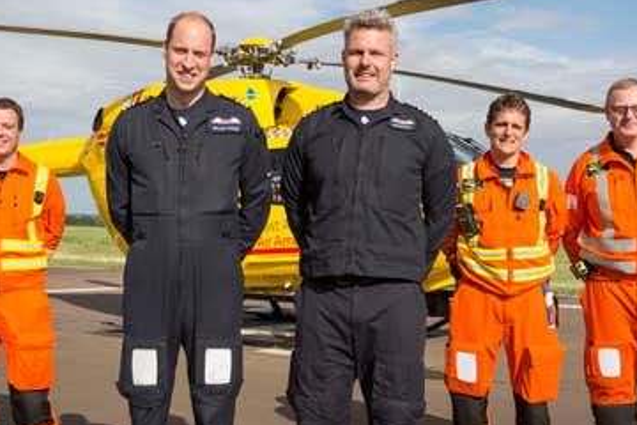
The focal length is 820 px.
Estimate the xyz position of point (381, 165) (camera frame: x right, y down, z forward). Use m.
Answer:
(0.24, -0.18, 3.11)

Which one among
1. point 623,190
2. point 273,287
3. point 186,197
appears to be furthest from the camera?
point 273,287

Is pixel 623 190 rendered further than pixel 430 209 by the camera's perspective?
Yes

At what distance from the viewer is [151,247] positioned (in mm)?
3164

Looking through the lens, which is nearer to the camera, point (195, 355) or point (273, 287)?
point (195, 355)

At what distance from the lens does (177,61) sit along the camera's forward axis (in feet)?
10.4

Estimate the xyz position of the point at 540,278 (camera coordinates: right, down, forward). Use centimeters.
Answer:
(117, 35, 428)

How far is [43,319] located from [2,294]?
247 millimetres

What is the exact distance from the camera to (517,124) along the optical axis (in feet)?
14.1

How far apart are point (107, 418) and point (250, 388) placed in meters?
1.39

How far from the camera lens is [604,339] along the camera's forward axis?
3.95 metres

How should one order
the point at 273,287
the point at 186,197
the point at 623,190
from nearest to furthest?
the point at 186,197 < the point at 623,190 < the point at 273,287

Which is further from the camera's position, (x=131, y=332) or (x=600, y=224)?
(x=600, y=224)

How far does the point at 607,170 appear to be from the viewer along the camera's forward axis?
4.07 meters

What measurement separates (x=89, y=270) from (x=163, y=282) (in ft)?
69.9

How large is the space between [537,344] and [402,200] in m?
1.49

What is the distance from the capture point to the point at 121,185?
11.0 ft

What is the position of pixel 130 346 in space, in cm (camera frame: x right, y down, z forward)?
(-73, 52, 319)

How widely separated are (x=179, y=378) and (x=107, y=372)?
2.39ft

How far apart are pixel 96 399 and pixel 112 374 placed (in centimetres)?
109

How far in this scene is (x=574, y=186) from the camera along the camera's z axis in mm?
4275

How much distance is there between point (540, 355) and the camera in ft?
13.6

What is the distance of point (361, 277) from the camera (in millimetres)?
3057
